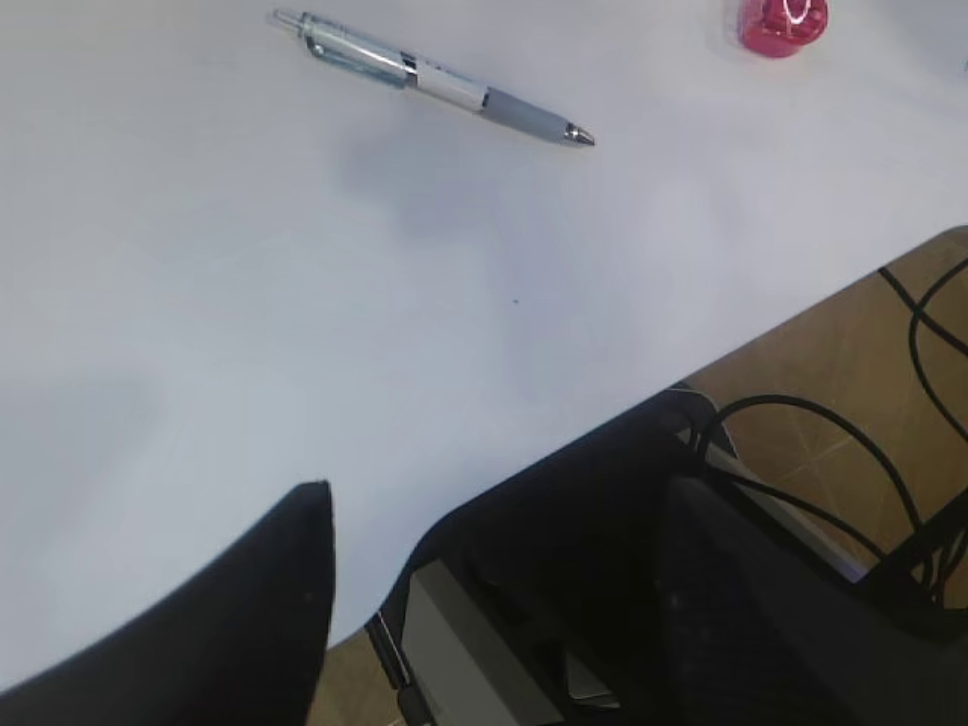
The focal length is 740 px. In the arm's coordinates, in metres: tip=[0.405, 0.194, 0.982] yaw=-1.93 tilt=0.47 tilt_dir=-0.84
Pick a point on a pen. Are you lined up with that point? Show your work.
Pen: at (341, 46)
Going straight down, the gripper lands at: (383, 432)
Gap right in the picture ≈ -0.020 m
Gap up in the picture ≈ 0.165 m
Picture right, in the arm's axes = (cos(yaw), sin(yaw)) = (cos(-1.93), sin(-1.93)) = (-0.352, -0.936)
Picture up, in the arm's axes = (-sin(yaw), cos(yaw)) = (0.936, -0.352)
Move = gap right * picture right + gap up * picture up = -0.020 * (-0.352, -0.936) + 0.165 * (0.936, -0.352) = (0.161, -0.039) m
Goal = tip + move = (0.405, 0.194) + (0.161, -0.039) = (0.566, 0.155) m
Distance to move = sqrt(0.161^2 + (-0.039)^2) = 0.166 m
Lined up (within 0.02 m)? 0.166 >= 0.02, so no
